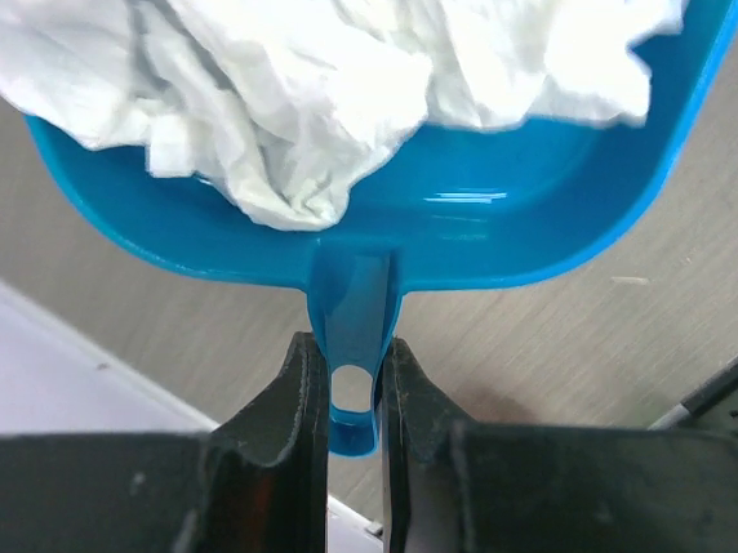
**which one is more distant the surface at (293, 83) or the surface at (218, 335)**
Between the surface at (293, 83) and the surface at (218, 335), the more distant from the lens is the surface at (218, 335).

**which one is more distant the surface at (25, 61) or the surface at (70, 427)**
Between the surface at (25, 61) and the surface at (70, 427), the more distant from the lens is the surface at (70, 427).

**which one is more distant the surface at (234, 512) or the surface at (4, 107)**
Between the surface at (234, 512) and the surface at (4, 107), the more distant from the lens is the surface at (4, 107).

